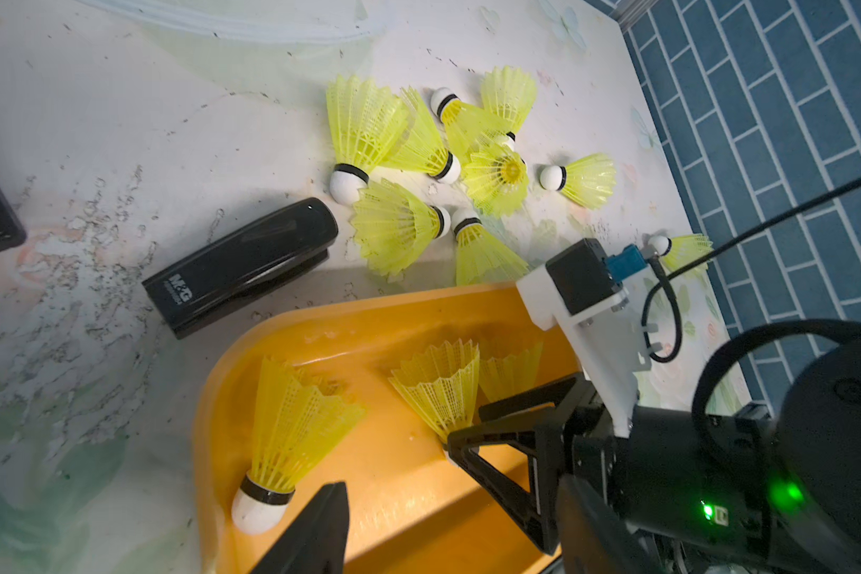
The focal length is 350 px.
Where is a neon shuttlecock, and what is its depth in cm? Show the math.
Pixel: (366, 113)
Edge pixels: (332, 140), (399, 138)
Size in pixels = sqrt((399 - 332)**2 + (140 - 138)**2) = 67 px
Physical size ~ 4.9 cm
Depth = focal length * physical size / size in pixels = 350 * 4.9 / 67 = 25.6 cm
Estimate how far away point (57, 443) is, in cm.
16.6
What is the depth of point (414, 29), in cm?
37.7
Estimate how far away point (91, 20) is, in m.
0.22
